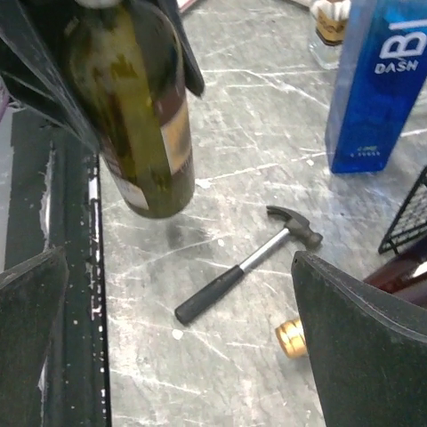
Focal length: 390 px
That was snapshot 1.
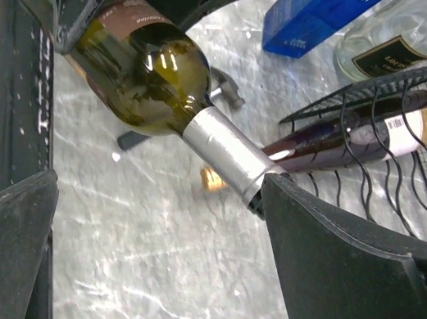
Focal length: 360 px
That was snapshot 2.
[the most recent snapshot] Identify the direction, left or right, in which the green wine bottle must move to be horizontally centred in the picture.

right

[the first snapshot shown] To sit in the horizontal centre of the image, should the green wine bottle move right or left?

right

